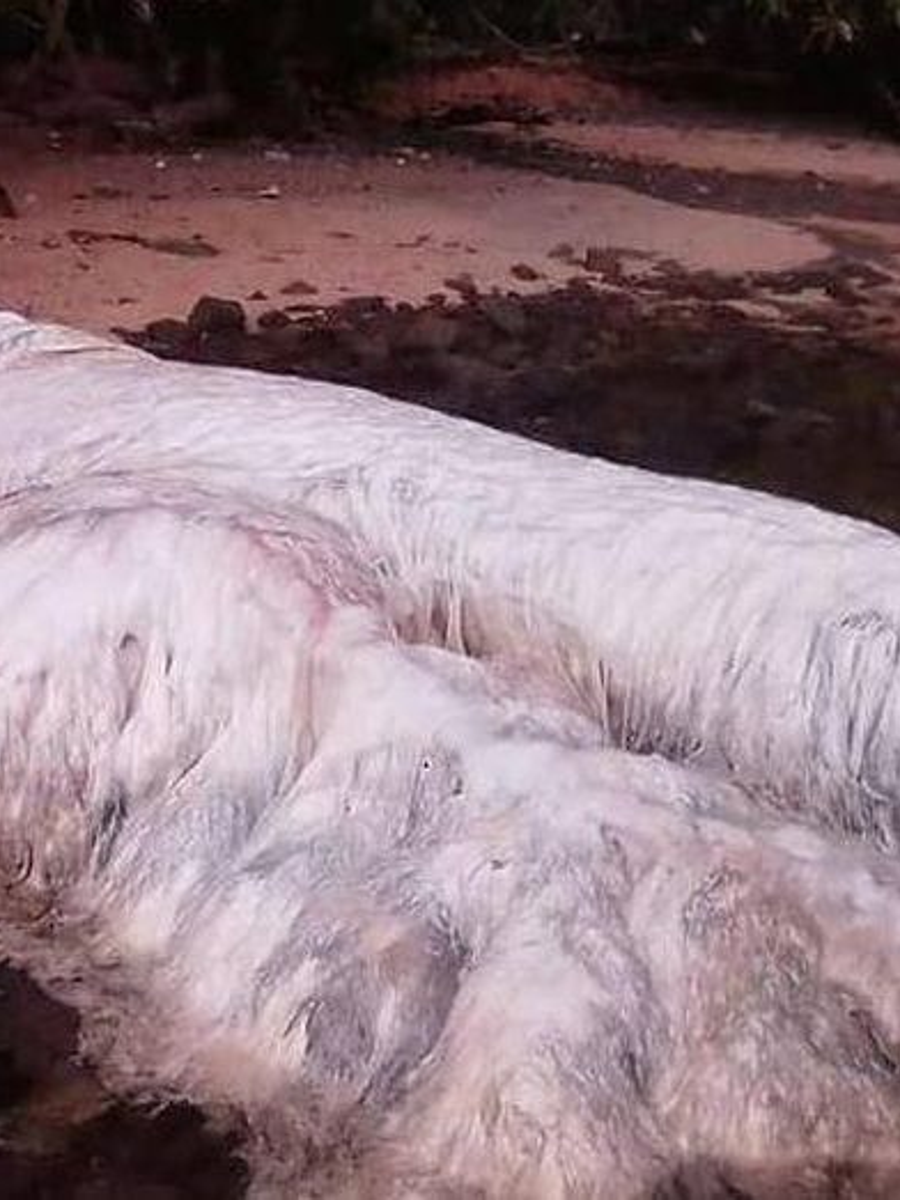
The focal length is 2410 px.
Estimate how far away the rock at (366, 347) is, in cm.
613.3
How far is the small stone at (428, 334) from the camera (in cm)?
625.4
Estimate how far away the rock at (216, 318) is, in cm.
628.5
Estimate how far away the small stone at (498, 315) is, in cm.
663.3
